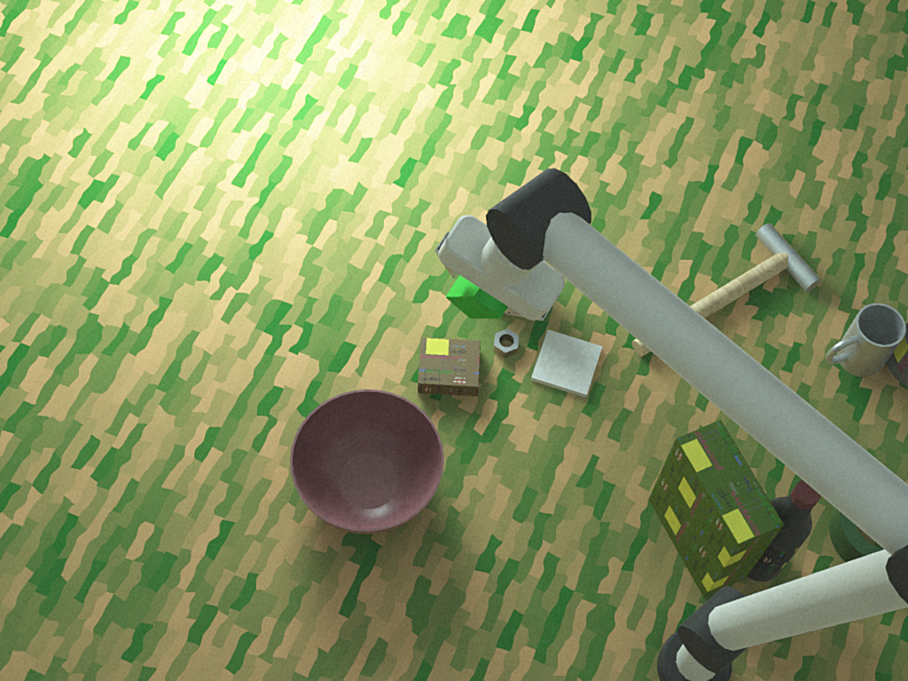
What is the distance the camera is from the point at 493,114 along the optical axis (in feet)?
6.687

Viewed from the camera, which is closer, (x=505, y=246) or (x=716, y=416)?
(x=505, y=246)

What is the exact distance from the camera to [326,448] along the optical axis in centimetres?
175.3

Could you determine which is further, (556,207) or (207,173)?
(207,173)

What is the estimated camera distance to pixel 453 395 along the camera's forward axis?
181.7cm

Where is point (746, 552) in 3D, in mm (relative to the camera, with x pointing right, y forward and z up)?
(340, 1580, -247)

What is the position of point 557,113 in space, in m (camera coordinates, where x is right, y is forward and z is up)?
(0.155, 2.044, 0.342)

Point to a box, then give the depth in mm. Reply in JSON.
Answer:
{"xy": [714, 508], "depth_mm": 1554}

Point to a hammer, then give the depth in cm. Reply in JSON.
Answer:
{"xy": [755, 277], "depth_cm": 189.3}

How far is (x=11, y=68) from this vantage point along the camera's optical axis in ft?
6.707

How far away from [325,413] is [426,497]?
0.556 ft

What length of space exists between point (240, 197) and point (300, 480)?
47.1 cm

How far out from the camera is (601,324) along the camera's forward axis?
1878 millimetres

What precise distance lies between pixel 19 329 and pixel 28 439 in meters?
0.165

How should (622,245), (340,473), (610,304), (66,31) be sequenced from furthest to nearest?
(66,31) > (622,245) > (340,473) > (610,304)

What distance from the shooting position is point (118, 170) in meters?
1.966

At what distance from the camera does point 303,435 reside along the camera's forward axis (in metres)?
1.715

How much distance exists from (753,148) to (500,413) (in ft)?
1.921

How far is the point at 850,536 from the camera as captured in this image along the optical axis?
5.559 ft
